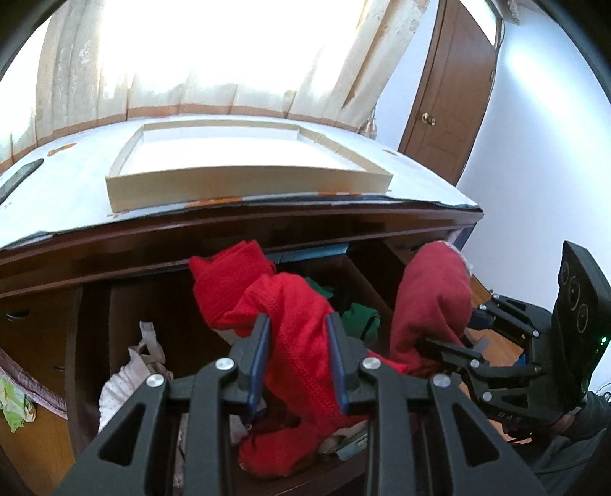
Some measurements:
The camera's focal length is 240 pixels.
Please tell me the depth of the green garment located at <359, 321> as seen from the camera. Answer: 22.9 cm.
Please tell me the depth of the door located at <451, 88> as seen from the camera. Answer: 80.2 cm.
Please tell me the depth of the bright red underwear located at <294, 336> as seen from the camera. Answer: 11.4 cm.
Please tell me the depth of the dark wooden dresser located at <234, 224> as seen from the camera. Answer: 17.5 cm.
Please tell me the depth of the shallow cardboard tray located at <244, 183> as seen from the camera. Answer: 17.5 cm.
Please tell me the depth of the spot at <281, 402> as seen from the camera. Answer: 18.1 cm.
